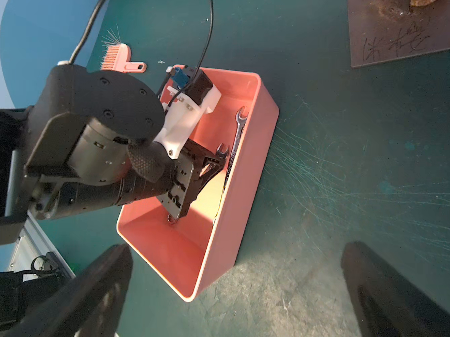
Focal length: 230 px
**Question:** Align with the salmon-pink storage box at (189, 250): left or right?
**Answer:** That's left.

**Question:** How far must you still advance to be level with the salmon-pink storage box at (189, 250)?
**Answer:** It's 15 cm.

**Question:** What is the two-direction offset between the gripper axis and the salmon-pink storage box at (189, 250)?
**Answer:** Go 6 cm to the left and 19 cm down.

